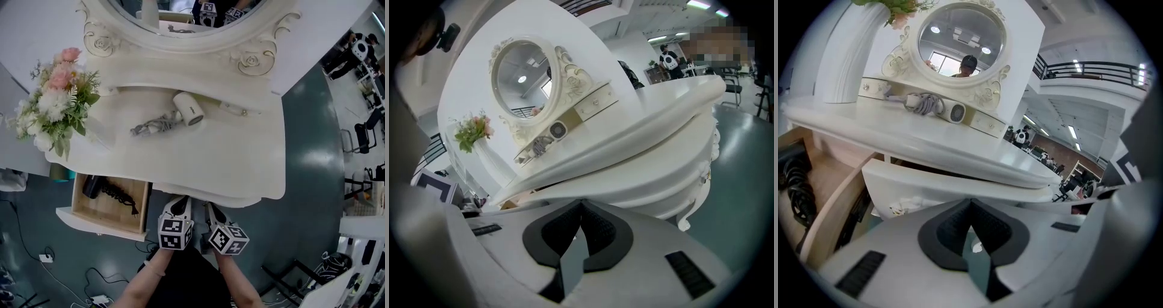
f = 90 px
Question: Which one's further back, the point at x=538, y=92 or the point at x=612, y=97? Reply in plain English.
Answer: My answer is the point at x=538, y=92.

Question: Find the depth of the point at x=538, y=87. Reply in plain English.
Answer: Roughly 388.6 cm from the viewpoint.

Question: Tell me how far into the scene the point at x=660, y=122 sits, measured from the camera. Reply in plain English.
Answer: 6.6 cm.

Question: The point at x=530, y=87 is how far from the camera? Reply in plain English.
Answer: About 386.4 cm.

